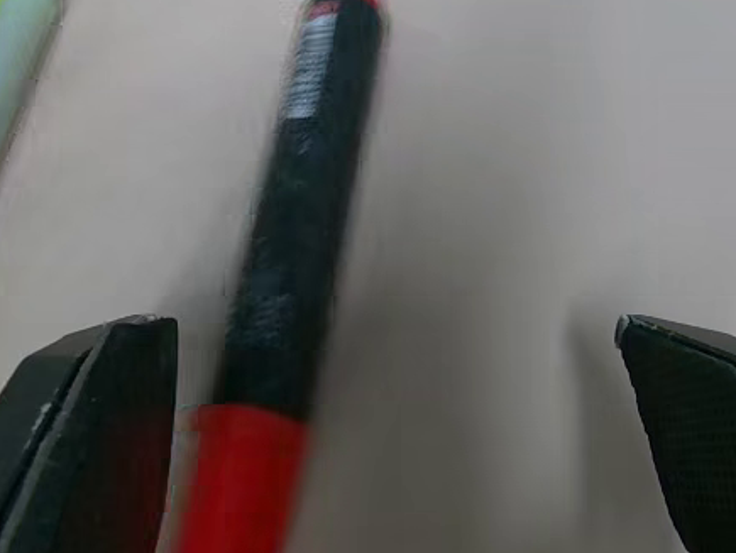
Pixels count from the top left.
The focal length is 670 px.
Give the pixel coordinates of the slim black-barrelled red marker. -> x=283, y=288
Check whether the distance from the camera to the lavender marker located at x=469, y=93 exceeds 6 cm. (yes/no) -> No lavender marker in view, so I can't say.
